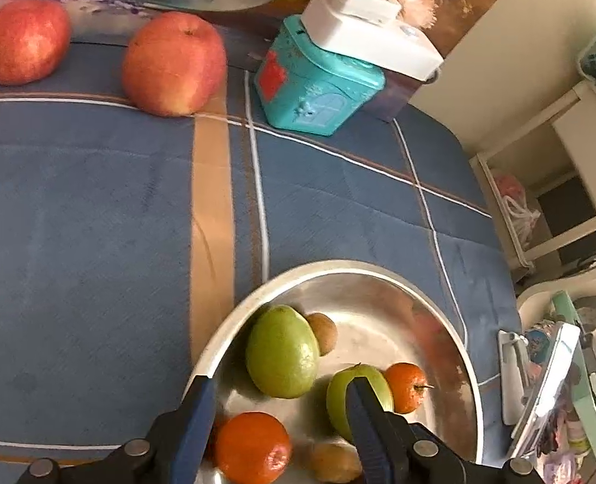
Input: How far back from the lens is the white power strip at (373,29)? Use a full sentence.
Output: The camera sees the white power strip at (373,29) at a depth of 20.2cm.
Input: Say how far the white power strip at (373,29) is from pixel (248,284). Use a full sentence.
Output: The direct distance between the white power strip at (373,29) and pixel (248,284) works out to 19.7cm.
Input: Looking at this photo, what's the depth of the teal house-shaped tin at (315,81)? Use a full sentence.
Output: As far as I can tell, the teal house-shaped tin at (315,81) is 22.9cm from the camera.
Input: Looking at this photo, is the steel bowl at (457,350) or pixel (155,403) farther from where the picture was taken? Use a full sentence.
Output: In this photo, of the steel bowl at (457,350) and pixel (155,403), the more distant one is the steel bowl at (457,350).
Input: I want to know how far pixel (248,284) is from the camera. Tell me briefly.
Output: The camera depth at pixel (248,284) is 18.9cm.
